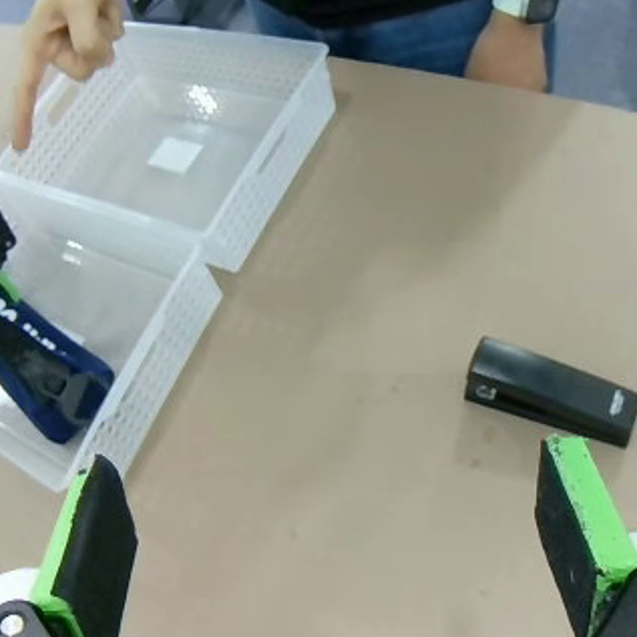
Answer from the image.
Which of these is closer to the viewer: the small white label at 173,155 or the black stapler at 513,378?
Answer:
Pretty sure it's the black stapler.
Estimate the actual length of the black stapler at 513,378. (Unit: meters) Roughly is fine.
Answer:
About 0.11m.
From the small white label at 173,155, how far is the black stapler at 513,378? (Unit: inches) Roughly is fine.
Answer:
I get 16in.
